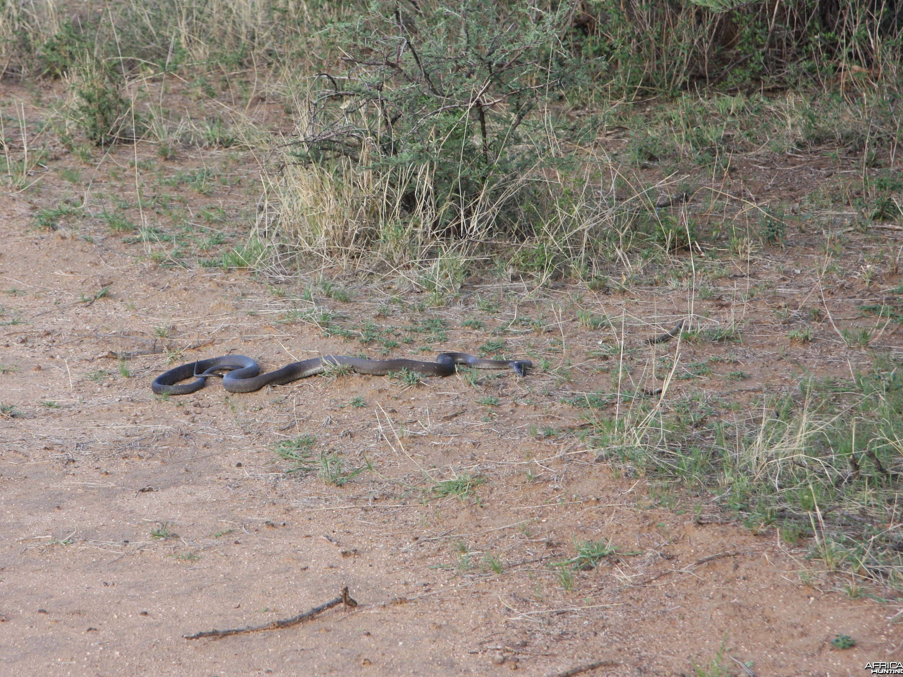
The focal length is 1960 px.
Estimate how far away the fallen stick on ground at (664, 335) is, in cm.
926.6
